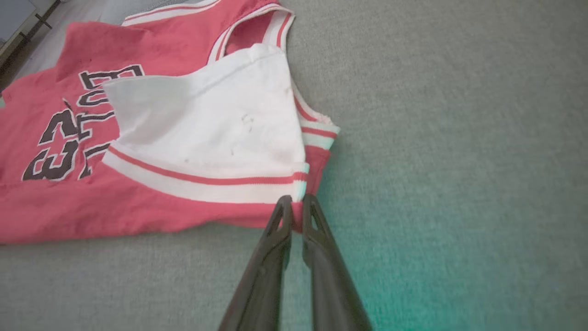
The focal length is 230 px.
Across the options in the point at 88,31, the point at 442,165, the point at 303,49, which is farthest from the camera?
the point at 88,31

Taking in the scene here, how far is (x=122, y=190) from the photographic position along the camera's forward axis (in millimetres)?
147

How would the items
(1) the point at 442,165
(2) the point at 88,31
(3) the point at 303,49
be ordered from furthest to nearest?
(2) the point at 88,31
(3) the point at 303,49
(1) the point at 442,165

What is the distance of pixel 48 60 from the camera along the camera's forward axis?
1.537 m

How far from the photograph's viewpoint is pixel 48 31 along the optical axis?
1925 mm

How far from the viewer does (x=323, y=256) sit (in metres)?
0.071

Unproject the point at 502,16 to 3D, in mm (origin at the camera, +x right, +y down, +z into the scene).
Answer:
(142, -114, 144)

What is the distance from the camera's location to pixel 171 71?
0.640 feet

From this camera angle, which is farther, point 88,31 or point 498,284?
point 88,31

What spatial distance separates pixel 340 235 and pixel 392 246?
26mm

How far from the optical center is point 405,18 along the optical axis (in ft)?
0.535

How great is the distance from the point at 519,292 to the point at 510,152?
0.222 ft

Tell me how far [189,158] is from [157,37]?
16.3 cm

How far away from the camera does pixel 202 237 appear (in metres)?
0.139

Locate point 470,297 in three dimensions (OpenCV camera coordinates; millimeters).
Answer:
(79, 51, 98)

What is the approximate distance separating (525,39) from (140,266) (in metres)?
0.285

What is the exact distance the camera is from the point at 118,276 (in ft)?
0.479

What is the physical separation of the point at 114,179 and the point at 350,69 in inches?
7.07

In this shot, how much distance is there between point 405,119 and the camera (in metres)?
0.132

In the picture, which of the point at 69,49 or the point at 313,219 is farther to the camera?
the point at 69,49

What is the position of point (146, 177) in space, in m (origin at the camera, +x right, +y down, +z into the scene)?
(-0.098, -0.004, 0.149)

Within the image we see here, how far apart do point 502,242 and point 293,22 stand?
21.3 centimetres

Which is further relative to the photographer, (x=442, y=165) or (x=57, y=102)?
(x=57, y=102)
